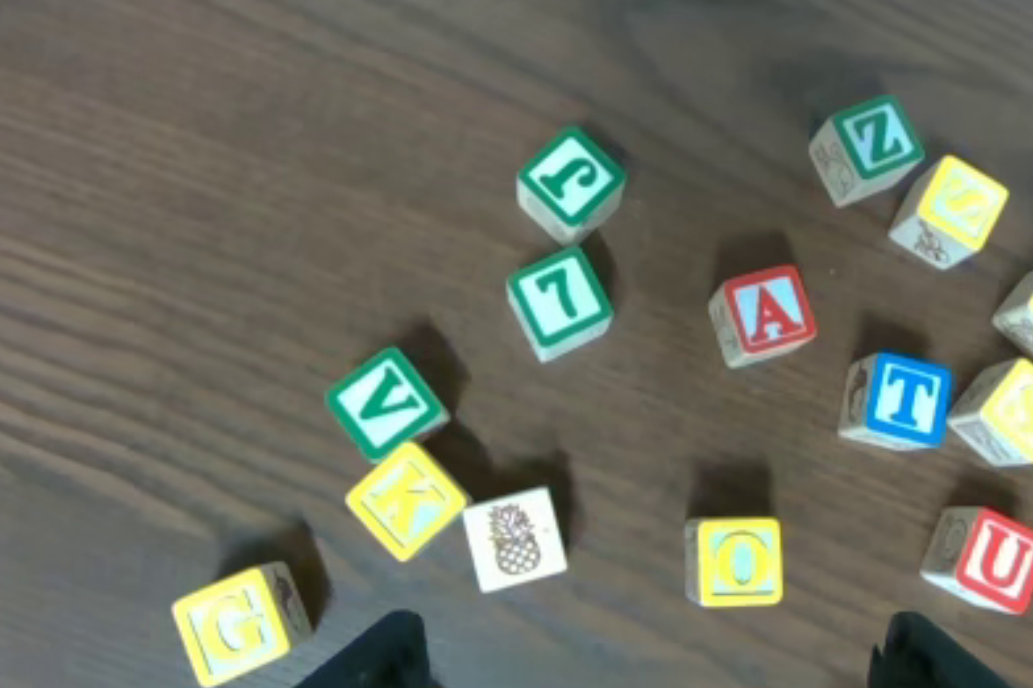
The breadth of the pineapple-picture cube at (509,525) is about 1 inch.
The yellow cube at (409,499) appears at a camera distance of 11 inches.
